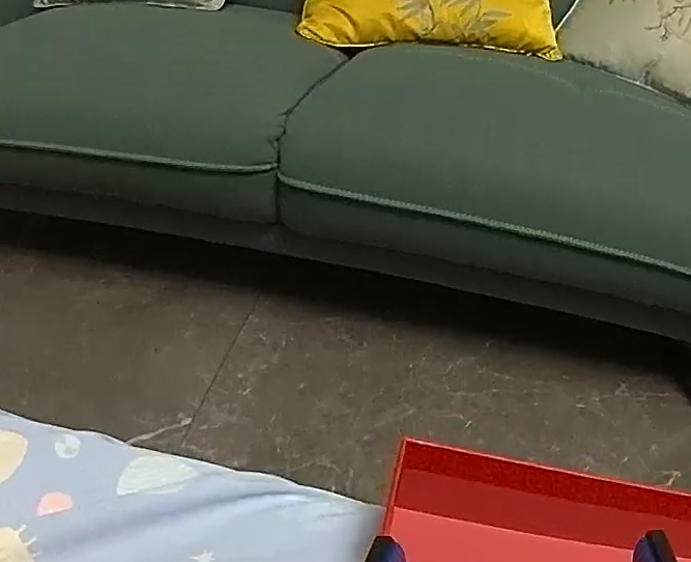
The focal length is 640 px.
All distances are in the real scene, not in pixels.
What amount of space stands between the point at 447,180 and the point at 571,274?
0.185m

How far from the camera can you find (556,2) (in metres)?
1.031

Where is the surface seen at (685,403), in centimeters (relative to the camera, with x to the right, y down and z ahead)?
(54.7, 19.1, 92.3)

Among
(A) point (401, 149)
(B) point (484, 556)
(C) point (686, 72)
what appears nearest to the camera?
(B) point (484, 556)

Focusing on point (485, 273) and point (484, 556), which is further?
point (485, 273)

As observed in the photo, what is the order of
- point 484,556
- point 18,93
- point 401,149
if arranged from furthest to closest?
point 18,93 > point 401,149 > point 484,556

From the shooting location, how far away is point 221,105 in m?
0.777

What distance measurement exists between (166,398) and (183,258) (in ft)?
1.070

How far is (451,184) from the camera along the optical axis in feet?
2.364

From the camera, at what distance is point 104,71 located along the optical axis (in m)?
0.824

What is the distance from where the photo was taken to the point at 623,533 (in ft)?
0.877

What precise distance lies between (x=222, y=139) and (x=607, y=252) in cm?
47.8

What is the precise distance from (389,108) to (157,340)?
1.580ft

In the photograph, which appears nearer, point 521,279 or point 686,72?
point 521,279

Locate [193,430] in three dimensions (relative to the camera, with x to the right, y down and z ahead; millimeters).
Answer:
(-209, 188, 829)

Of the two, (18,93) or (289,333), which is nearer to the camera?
(18,93)

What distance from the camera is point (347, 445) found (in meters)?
0.825

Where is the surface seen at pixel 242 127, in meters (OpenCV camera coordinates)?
(-0.130, -0.187, 0.764)

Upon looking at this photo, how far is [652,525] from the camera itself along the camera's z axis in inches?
10.25

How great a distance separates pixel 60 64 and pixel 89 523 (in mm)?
773

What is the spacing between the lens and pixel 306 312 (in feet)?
3.384

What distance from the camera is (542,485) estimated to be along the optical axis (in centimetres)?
26.2

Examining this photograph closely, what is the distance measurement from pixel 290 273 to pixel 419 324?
0.243m
